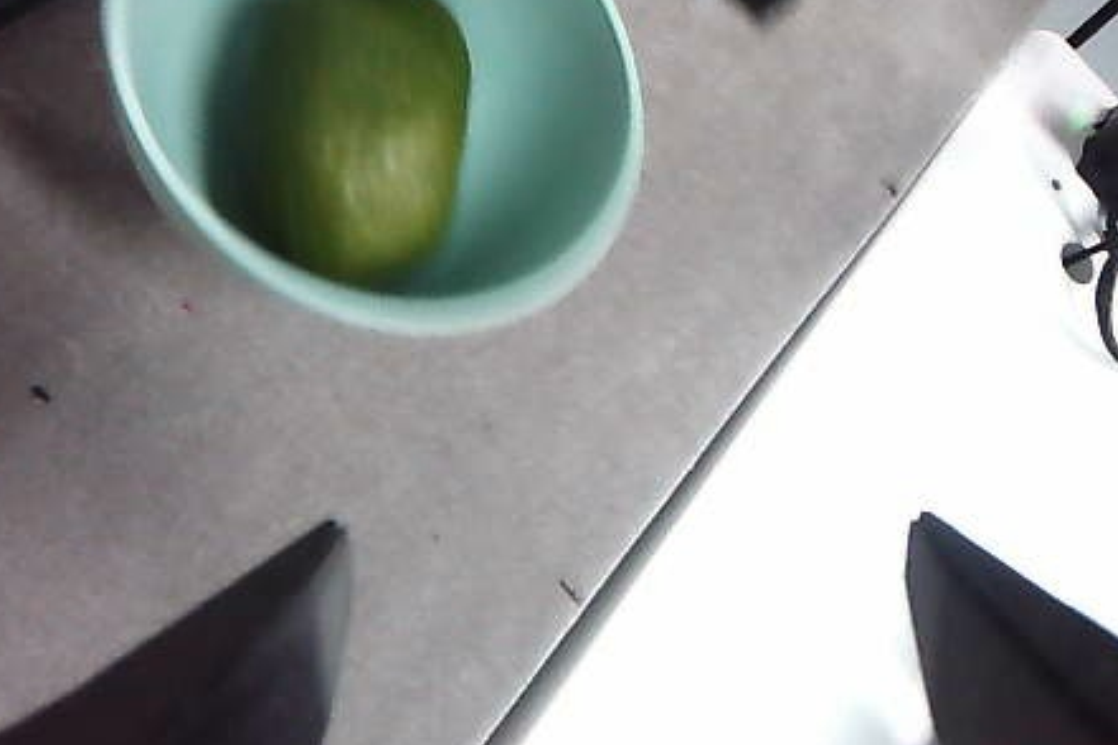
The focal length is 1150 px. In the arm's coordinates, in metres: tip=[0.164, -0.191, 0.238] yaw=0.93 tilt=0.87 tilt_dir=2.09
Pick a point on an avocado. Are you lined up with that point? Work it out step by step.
Avocado: at (363, 125)
Where the gripper would land if it went straight down: (281, 692)
Gap right in the picture ≈ -0.012 m (as if seen from straight overhead; perspective puts the point's pixel right of the landing spot)
Gap up in the picture ≈ 0.121 m
Picture right, in the arm's axes = (cos(yaw), sin(yaw)) = (cos(0.93), sin(0.93)) = (0.598, 0.802)
Picture up, in the arm's axes = (-sin(yaw), cos(yaw)) = (-0.802, 0.598)
Move = gap right · picture right + gap up · picture up = -0.012 · (0.598, 0.802) + 0.121 · (-0.802, 0.598) = (-0.104, 0.063) m
New position = tip + move = (0.164, -0.191) + (-0.104, 0.063) = (0.060, -0.128) m
Length of the move = √((-0.104)² + 0.063²) = 0.122 m
Lined up (within 0.02 m)? 0.122 ≥ 0.02, so no
